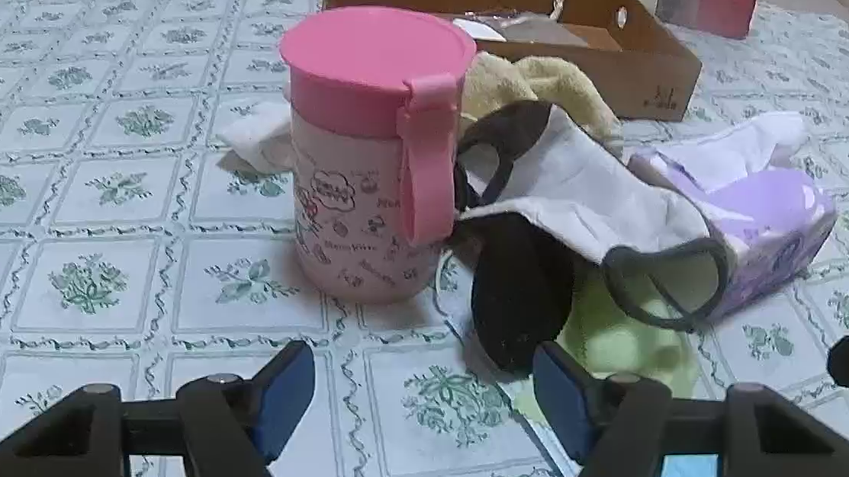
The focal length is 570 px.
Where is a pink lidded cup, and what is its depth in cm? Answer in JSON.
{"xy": [368, 152], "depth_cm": 24.6}
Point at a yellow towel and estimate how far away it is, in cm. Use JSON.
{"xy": [548, 85], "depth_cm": 36.6}
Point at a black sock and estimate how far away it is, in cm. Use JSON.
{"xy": [517, 310], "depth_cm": 26.6}
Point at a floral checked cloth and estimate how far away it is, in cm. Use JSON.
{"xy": [59, 205], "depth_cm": 32.9}
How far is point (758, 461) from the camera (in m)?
0.065
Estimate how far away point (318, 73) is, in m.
0.227
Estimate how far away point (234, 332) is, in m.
0.278
